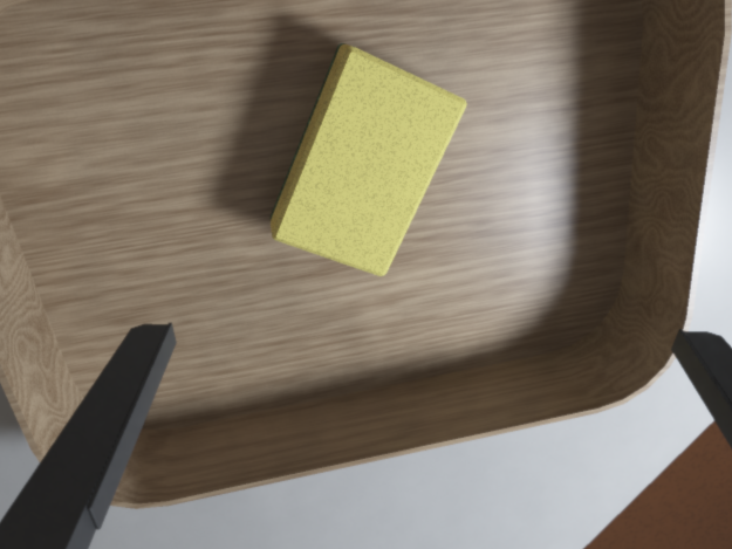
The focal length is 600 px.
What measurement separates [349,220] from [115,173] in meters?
0.105

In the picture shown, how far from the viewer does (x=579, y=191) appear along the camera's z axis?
0.305 m

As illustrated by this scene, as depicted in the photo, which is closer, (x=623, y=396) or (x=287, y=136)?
(x=287, y=136)

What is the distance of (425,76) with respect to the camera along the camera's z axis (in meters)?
0.268

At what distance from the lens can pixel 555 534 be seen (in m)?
0.412

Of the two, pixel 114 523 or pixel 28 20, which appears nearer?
pixel 28 20

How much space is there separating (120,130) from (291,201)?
7.9 centimetres

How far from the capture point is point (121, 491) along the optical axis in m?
0.273

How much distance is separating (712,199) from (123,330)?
0.317m

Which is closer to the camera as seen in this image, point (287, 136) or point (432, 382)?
point (287, 136)

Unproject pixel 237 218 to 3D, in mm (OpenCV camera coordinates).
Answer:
(-60, -26, 279)

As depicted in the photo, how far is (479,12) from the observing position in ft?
0.856

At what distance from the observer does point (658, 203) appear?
0.946 ft

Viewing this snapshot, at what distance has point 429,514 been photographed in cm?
38.3

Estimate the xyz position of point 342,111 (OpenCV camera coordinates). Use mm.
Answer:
(-10, -66, 242)

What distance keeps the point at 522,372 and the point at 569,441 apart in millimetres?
84

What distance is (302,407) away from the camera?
12.72 inches
